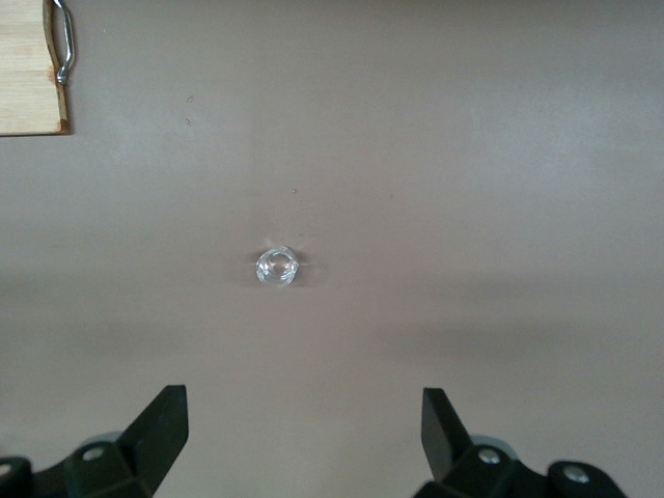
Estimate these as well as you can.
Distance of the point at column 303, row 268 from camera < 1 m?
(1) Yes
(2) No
(1) Yes
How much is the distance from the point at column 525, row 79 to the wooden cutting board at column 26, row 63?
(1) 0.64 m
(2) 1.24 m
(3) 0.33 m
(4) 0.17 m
(1) 0.64 m
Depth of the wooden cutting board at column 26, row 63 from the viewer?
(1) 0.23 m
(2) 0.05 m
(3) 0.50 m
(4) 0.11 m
(3) 0.50 m
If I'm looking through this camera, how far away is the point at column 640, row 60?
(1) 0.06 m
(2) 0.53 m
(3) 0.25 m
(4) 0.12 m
(2) 0.53 m
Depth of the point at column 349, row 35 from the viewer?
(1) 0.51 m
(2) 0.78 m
(1) 0.51 m
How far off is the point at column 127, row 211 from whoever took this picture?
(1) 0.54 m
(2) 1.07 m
(1) 0.54 m
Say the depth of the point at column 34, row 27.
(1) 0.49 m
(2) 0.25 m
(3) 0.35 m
(1) 0.49 m
